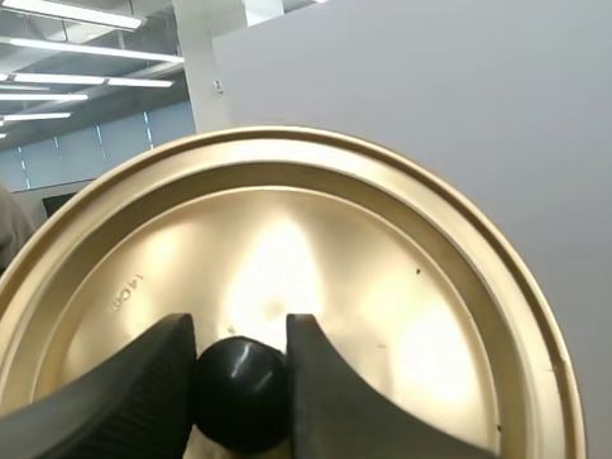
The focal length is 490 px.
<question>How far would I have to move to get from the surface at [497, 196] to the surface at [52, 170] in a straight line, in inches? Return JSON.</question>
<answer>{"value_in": 207.1}</answer>
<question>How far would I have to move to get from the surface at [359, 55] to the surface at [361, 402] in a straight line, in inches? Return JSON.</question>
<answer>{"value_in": 24.3}</answer>
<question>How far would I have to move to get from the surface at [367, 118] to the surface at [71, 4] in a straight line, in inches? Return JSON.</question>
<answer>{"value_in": 148.1}</answer>
